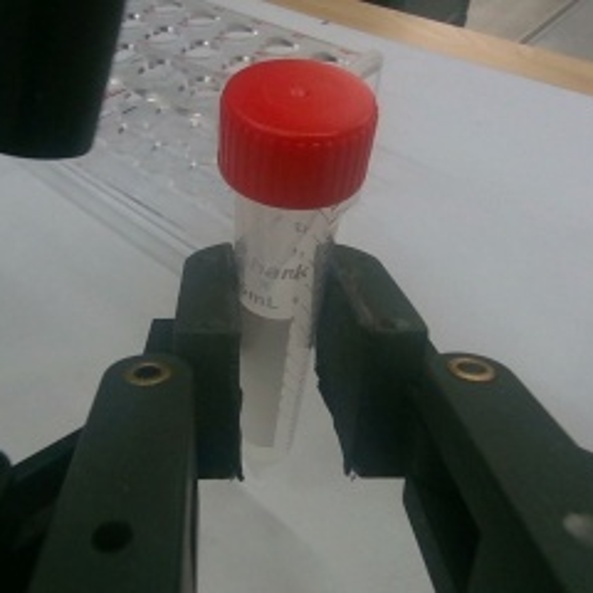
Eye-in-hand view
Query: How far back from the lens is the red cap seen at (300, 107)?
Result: 6.0 cm
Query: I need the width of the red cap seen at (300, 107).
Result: 1.7 cm
